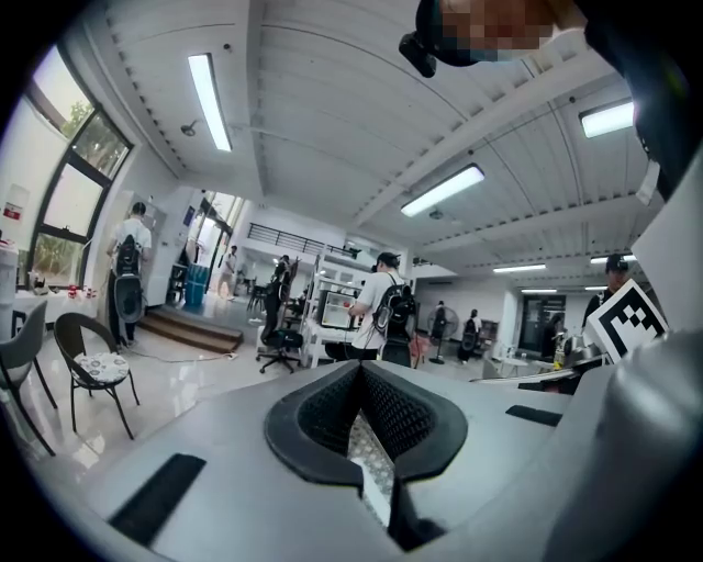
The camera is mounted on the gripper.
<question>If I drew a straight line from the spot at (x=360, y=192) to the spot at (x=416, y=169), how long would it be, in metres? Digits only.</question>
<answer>1.04</answer>
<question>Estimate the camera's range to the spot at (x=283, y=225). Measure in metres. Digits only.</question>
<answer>5.33</answer>
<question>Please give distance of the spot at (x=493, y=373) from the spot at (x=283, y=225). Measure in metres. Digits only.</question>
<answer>6.32</answer>
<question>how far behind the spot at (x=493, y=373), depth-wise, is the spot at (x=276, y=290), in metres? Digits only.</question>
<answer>0.78</answer>
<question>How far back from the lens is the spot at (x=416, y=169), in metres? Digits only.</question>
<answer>1.61</answer>
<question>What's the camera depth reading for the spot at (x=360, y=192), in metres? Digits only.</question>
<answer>2.45</answer>
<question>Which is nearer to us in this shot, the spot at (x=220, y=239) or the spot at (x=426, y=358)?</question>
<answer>spot at (x=426, y=358)</answer>
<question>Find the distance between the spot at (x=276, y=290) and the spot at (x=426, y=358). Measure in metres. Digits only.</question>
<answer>3.81</answer>
